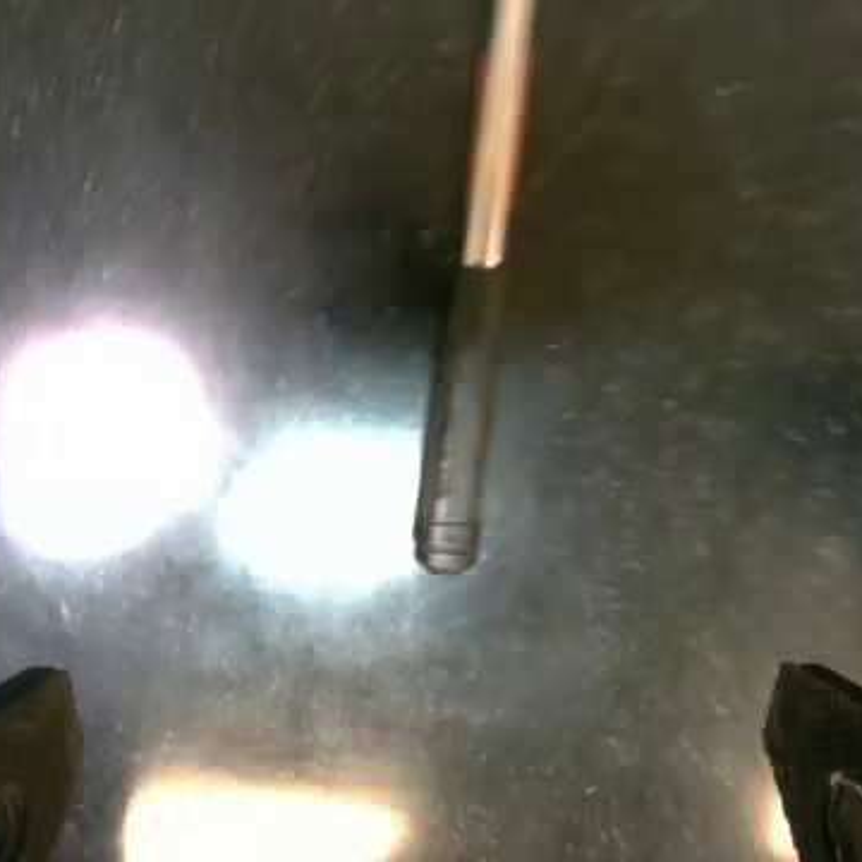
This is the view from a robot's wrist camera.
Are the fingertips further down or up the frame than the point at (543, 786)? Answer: up
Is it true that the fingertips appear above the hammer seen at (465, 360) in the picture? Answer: no
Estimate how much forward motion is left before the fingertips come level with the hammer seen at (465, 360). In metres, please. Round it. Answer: 0.12 m
